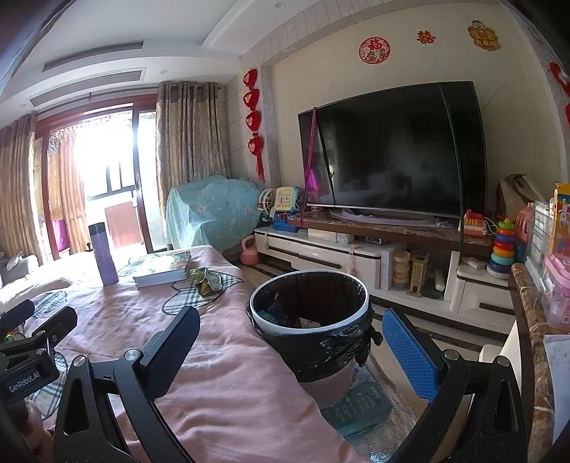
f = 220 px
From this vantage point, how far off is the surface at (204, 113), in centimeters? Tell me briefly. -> The depth of the surface at (204, 113) is 232.4 centimeters.
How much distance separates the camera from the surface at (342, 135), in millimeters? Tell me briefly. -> The surface at (342, 135) has a depth from the camera of 1251 millimeters.
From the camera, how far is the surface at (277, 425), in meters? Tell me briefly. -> Seen from the camera, the surface at (277, 425) lies at a depth of 0.159 meters.
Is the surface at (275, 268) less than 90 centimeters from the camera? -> No.
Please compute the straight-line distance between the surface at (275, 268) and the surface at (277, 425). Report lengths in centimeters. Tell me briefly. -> The real-world distance between the surface at (275, 268) and the surface at (277, 425) is approximately 166.7 centimeters.
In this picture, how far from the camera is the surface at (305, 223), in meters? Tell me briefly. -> The surface at (305, 223) appears at a camera distance of 1.426 meters.
